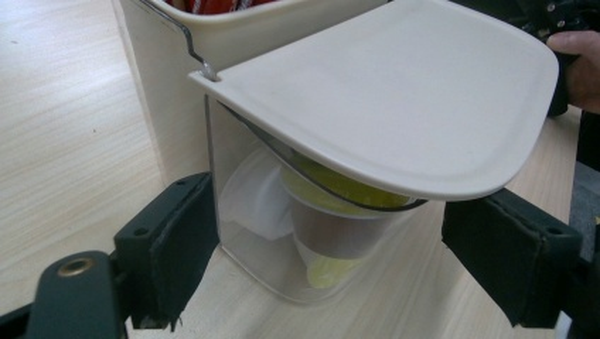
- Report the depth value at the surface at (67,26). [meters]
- approximately 0.298 meters
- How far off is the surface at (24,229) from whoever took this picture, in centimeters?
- approximately 17.1 centimeters
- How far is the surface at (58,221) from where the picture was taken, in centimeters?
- approximately 17.8 centimeters
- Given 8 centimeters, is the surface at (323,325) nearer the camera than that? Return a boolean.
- false
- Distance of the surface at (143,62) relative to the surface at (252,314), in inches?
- approximately 5.3 inches
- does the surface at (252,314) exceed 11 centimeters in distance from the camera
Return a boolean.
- true
